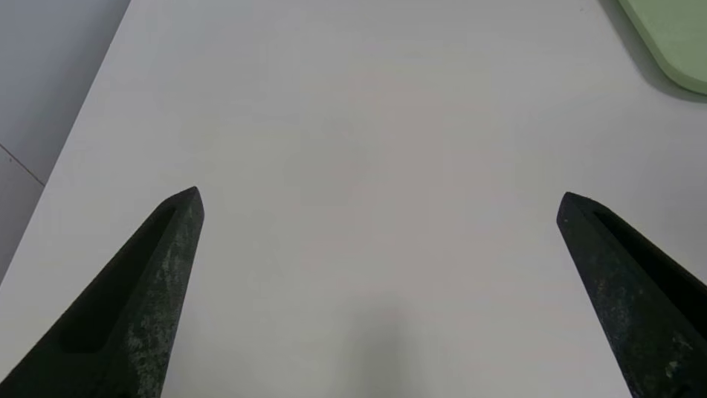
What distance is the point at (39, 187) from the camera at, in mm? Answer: About 376mm.
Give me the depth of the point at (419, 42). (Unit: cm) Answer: The point at (419, 42) sits about 37.4cm away.
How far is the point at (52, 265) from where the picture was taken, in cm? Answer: About 29.8cm.
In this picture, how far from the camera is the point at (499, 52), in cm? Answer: 35.1cm from the camera.
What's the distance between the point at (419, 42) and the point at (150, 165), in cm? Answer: Straight line: 22.0cm.
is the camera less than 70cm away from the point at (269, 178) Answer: Yes
